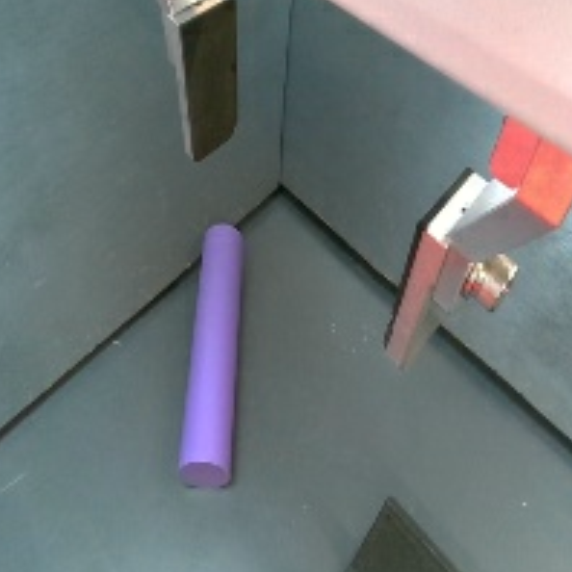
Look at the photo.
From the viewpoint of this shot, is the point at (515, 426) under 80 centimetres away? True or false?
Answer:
True
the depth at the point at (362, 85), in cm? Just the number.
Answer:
38.3
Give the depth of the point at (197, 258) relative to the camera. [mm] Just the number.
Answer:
377
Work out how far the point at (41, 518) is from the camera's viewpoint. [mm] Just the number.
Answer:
273
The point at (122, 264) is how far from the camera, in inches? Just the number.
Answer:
13.3
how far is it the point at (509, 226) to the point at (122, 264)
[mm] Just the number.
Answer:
291
